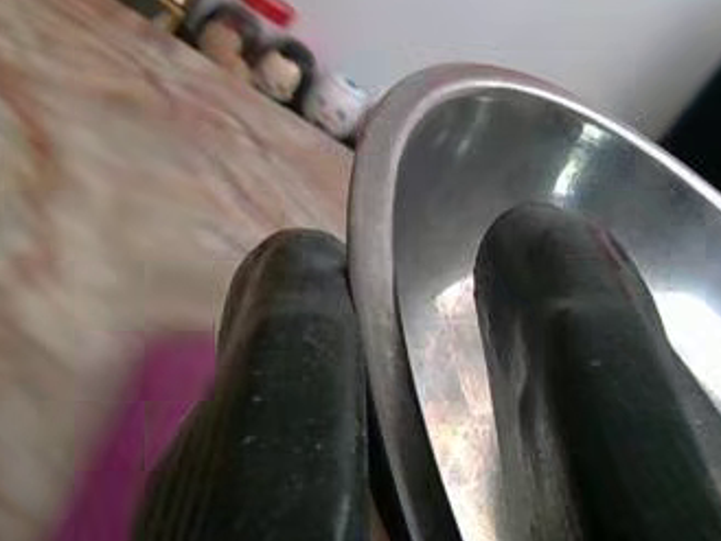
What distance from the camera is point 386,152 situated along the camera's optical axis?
0.114 metres

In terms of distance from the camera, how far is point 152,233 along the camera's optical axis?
52.3cm

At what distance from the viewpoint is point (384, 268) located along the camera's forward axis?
95 mm

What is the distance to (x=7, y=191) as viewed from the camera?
1.518ft

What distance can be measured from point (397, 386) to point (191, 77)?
2.674ft

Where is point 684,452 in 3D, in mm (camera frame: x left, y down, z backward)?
(-23, 13, -63)

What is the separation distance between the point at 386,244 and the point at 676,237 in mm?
134

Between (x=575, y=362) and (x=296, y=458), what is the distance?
2.4 cm

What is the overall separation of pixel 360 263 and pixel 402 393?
0.67 inches

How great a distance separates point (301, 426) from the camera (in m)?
0.065

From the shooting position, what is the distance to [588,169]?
191mm

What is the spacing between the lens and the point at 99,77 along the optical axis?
27.55 inches

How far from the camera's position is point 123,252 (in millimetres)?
480

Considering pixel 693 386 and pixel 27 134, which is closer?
pixel 693 386

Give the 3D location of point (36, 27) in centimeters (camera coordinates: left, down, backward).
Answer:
(26.3, -19.8, -70.7)

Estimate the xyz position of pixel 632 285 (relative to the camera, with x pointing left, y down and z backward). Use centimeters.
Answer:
(-2.5, 0.1, -8.3)

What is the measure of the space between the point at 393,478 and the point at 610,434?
2.0cm

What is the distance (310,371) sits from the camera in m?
0.070

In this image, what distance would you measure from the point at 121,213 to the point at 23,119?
9.8 cm
